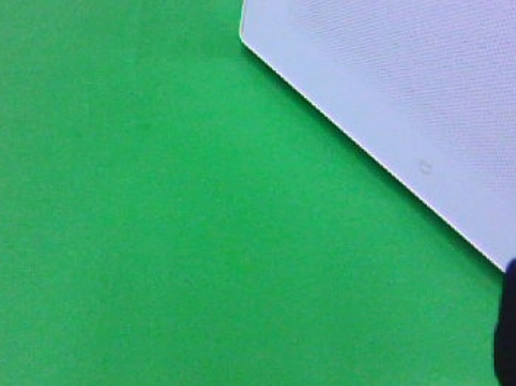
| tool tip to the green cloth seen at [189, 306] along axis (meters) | 0.242 |
